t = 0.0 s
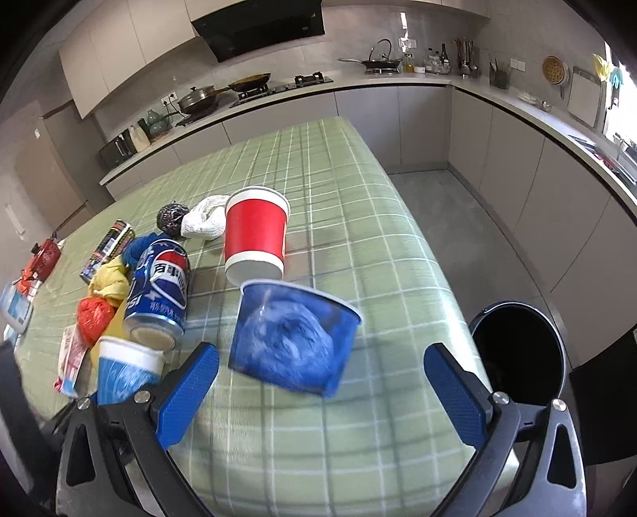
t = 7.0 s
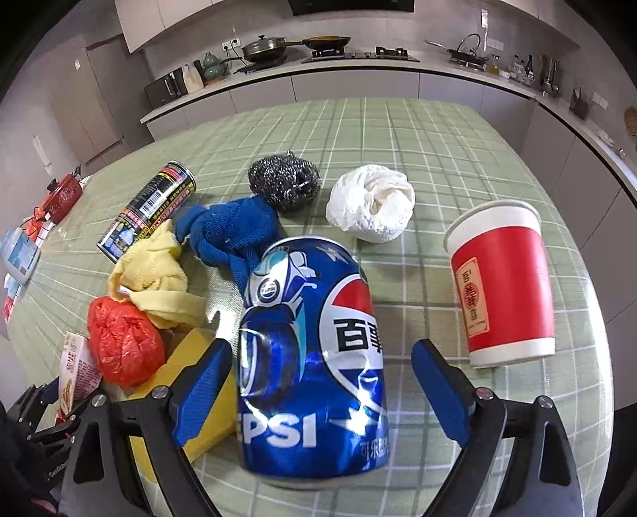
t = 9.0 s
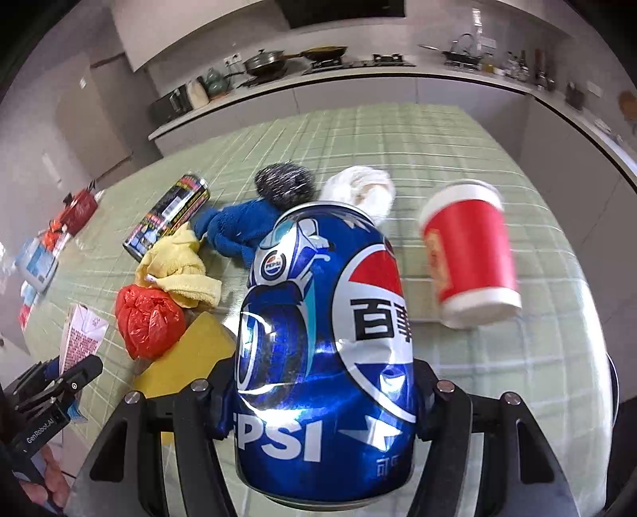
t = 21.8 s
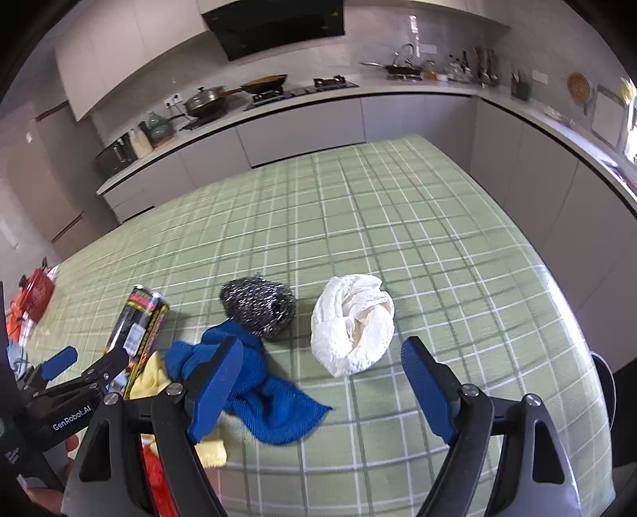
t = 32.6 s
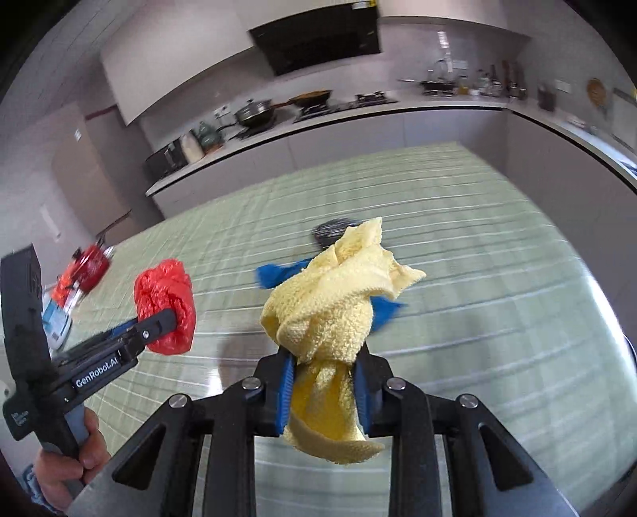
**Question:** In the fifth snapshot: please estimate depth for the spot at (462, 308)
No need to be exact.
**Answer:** 200 mm

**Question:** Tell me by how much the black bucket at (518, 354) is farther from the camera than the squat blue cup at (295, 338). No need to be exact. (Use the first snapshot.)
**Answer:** 277 mm

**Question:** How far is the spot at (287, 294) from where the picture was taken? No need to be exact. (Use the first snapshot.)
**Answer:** 125 mm

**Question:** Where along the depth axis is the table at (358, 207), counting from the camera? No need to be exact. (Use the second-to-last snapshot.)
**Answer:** 301 mm

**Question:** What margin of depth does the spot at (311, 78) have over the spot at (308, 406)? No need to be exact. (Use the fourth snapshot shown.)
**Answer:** 1276 mm

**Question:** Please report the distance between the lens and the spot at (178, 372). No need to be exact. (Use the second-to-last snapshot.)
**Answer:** 170 mm

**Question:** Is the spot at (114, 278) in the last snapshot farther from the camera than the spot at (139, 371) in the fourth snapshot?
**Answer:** Yes

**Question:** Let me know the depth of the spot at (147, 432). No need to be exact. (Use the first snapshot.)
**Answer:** 50 mm

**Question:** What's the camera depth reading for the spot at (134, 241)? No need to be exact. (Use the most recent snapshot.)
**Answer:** 623 mm

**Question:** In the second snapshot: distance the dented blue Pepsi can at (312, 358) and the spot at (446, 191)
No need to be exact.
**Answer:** 205 mm

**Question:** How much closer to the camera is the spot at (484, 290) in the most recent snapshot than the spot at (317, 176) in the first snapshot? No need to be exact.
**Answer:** 137 mm

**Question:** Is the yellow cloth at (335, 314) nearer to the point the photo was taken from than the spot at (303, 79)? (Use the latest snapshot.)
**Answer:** Yes

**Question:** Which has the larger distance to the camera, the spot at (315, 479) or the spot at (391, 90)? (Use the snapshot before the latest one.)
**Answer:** The spot at (391, 90)

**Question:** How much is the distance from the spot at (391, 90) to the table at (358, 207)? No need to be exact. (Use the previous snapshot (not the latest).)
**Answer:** 1388 mm

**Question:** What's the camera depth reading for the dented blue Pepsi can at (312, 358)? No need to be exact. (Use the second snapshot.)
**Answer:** 84 mm

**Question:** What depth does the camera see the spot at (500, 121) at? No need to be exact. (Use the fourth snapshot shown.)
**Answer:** 1007 mm

